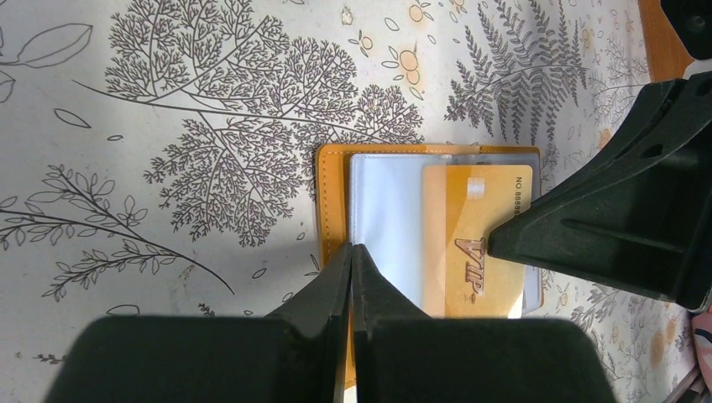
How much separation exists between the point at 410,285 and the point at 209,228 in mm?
92

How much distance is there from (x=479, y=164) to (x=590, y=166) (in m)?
0.053

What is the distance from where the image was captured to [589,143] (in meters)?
0.275

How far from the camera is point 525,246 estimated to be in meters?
0.171

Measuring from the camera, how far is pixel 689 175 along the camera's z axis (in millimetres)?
156

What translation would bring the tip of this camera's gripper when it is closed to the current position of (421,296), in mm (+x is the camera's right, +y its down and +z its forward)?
(32, 25, 22)

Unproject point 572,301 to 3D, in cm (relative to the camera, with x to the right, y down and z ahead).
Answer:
(16.0, 7.2, 26.7)

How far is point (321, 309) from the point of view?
0.081 m

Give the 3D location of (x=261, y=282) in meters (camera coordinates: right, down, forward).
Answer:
(-0.036, 0.029, 0.136)

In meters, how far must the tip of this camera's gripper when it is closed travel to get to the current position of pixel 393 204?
0.029

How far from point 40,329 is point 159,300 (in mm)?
30

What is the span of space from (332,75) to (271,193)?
0.182 ft

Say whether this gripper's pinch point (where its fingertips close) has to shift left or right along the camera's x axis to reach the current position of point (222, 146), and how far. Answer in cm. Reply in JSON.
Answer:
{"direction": "left", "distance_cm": 4.5}

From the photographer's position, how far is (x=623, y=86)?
1.000 ft

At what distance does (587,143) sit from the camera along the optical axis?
27.3 cm

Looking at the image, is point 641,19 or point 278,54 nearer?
point 278,54

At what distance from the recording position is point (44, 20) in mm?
99

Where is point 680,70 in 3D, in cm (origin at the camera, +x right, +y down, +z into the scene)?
(28.5, -12.0, 31.7)

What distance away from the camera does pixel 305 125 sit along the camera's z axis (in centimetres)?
14.4

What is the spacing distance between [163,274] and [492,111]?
185 millimetres

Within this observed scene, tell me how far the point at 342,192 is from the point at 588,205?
0.374ft

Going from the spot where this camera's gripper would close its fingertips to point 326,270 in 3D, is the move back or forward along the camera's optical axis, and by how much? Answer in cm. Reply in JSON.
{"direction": "back", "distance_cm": 3.8}

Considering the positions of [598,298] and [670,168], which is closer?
[670,168]

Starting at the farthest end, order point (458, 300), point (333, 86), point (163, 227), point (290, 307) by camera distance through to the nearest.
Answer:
point (458, 300) → point (333, 86) → point (163, 227) → point (290, 307)

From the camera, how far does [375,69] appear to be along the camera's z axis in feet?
0.529

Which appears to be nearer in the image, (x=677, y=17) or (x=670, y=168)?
(x=670, y=168)

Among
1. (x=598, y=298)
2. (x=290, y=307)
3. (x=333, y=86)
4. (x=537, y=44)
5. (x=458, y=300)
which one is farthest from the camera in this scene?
(x=598, y=298)
